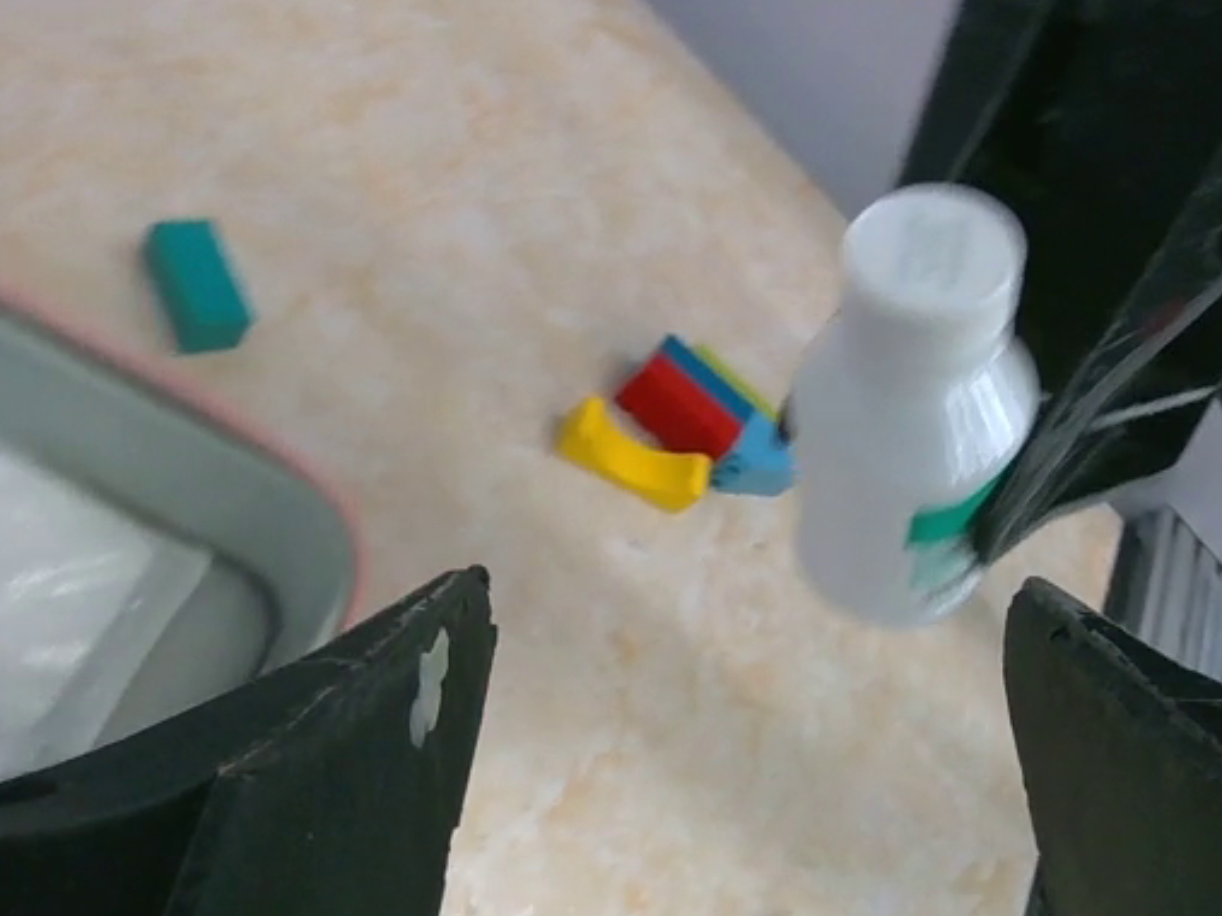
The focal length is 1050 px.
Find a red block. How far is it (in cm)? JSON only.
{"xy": [659, 398], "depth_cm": 55.7}
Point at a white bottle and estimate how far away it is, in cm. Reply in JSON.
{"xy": [914, 391], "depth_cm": 17.8}
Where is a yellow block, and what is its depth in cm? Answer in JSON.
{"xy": [659, 476], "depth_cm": 54.7}
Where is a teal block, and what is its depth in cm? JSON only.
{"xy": [198, 288], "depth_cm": 42.2}
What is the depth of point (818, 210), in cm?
78.4
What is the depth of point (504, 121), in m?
0.617
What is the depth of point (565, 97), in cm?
66.1
